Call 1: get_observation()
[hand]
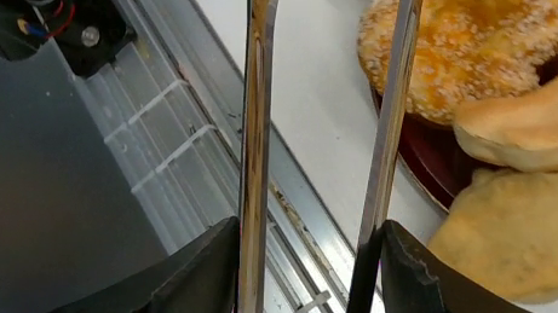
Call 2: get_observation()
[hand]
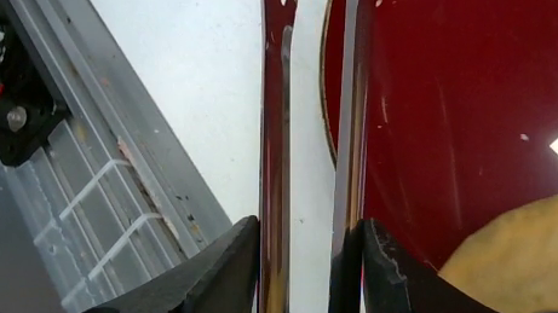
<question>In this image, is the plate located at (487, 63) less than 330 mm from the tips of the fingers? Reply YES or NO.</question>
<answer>YES</answer>
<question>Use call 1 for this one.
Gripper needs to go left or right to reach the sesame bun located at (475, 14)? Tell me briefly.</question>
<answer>Right, as far as I can tell.</answer>
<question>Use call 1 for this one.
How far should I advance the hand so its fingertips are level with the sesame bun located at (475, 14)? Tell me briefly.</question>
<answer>177 mm in the pointing direction.</answer>
